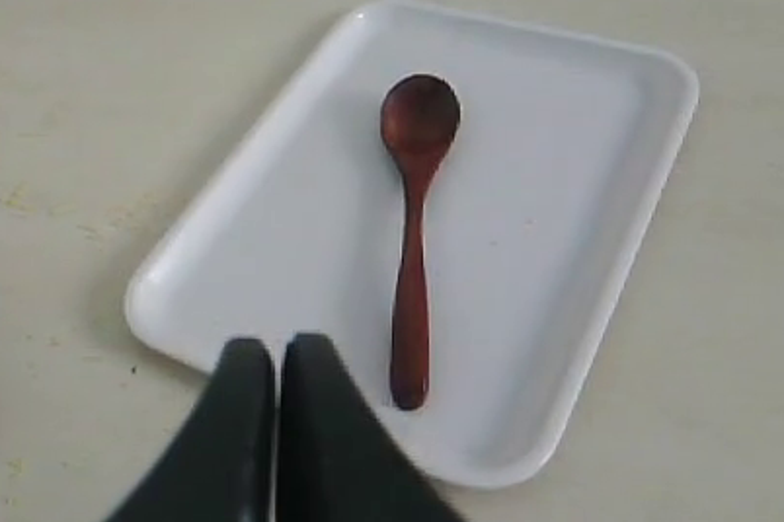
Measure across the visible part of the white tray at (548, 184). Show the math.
Real size ≈ 19.4 cm
Edges: (246, 138), (618, 293)
Size in the image = √((618 - 246)² + (293 - 138)²) = 403 px
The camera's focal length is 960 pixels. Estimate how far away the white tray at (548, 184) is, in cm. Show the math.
Depth = focal length · real size / size in the image = 960 · 19.4 / 403 = 46.2 cm
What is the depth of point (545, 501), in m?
0.350
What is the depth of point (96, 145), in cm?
52.6
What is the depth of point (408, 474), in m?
0.085
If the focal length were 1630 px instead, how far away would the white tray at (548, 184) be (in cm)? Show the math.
Depth = focal length · real size / size in the image = 1630 · 19.4 / 403 = 78.5 cm
